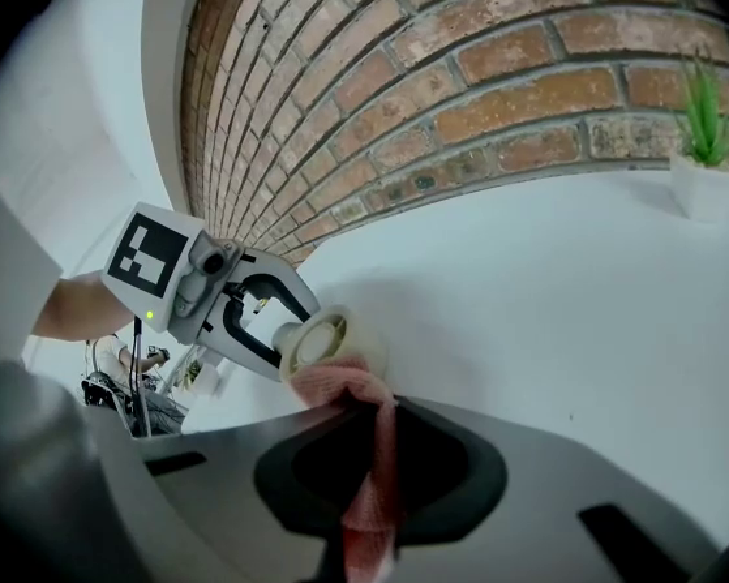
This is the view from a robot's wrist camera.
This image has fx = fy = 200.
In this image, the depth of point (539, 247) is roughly 12.0 cm.
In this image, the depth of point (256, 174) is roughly 50.0 cm.
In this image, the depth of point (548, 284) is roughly 9.7 cm.
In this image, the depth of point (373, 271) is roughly 25.4 cm.
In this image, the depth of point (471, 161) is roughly 21.7 cm.
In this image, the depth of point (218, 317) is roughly 15.6 cm.
